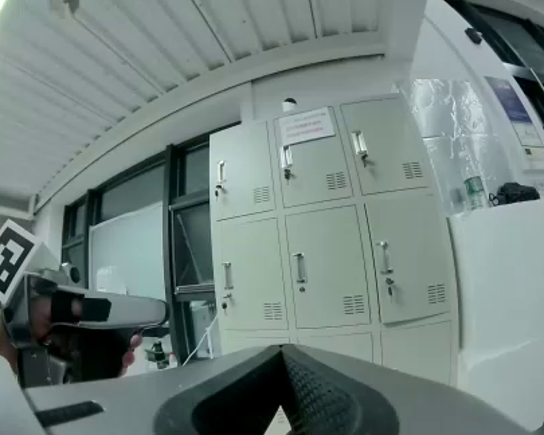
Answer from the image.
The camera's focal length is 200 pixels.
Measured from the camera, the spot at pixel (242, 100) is 1539 millimetres away.
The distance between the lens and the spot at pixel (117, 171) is 2186 millimetres.
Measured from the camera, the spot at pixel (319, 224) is 712 millimetres away.
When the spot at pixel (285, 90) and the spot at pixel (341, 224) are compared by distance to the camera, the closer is the spot at pixel (341, 224).
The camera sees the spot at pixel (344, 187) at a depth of 715 millimetres.
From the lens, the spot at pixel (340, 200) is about 708 millimetres away.
